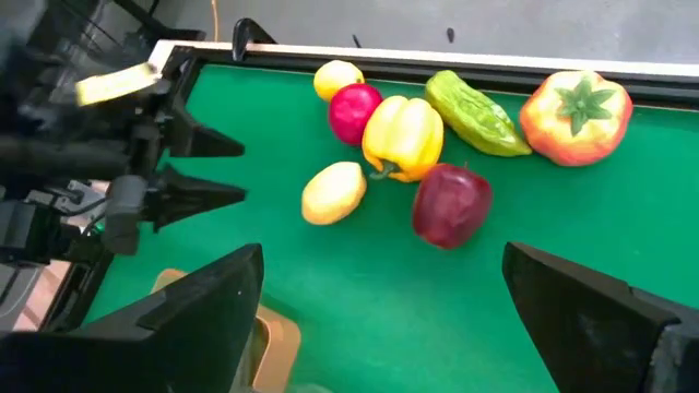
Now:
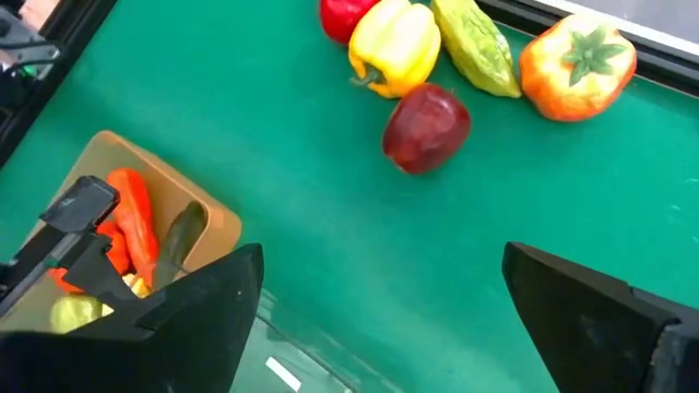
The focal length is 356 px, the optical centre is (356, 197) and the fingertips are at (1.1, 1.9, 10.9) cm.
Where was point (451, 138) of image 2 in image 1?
[476, 208]
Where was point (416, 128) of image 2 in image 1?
[441, 207]
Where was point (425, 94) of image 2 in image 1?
[441, 174]
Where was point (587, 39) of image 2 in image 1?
[574, 92]
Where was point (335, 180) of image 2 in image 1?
[378, 269]
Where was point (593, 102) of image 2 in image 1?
[601, 143]
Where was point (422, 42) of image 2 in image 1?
[425, 129]
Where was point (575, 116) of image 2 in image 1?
[588, 159]
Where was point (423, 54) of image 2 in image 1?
[429, 138]
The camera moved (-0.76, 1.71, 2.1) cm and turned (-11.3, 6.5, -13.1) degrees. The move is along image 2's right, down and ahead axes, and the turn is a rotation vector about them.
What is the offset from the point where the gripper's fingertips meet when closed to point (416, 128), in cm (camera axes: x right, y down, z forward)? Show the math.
Match in image 1: (441, 207)
Lens distortion: small
Corrected for the turn = (441, 207) rotated by (11.3, -6.5, 13.1) degrees = (404, 152)
Parallax in y = 152 - 128 = 24 px
Pixels from centre = 152 - 197 = -45 px
Depth = (focal length × move down - pixels from centre × move ahead) / parallax = (356 × 1.71 - (-45) × 2.1) / 24 = (608.76 - (-94.5)) / 24 = 703.26 / 24 = 29.3 cm
Right of the camera = (x - centre x) × depth / focal length = (416 - 356) × 29.3 / 356 = 4.9 cm
Down from the camera = (y - centre y) × depth / focal length = (128 - 197) × 29.3 / 356 = -5.7 cm
Offset = (right, down, depth) - fingertips = (4.9, -5.7, 29.3) - (1.1, 1.9, 10.9) = (3.8, -7.6, 18.4) cm
Between the fingers? no
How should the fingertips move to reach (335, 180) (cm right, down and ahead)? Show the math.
Match in image 1: (378, 269)
Lens distortion: small
Corrected for the turn = (378, 269) rotated by (11.3, -6.5, 13.1) degrees = (329, 197)
Parallax in y = 197 - 180 = 17 px
Pixels from centre = 197 - 197 = 0 px
Depth = (focal length × move down - pixels from centre × move ahead) / parallax = (356 × 1.71 - 0 × 2.1) / 17 = (608.76 - 0) / 17 = 608.76 / 17 = 35.8 cm
Right of the camera = (x - centre x) × depth / focal length = (335 - 356) × 35.8 / 356 = -2.1 cm
Down from the camera = (y - centre y) × depth / focal length = (180 - 197) × 35.8 / 356 = -1.7 cm
Offset = (right, down, depth) - fingertips = (-2.1, -1.7, 35.8) - (1.1, 1.9, 10.9) = (-3.2, -3.6, 24.9) cm
Between the fingers? no
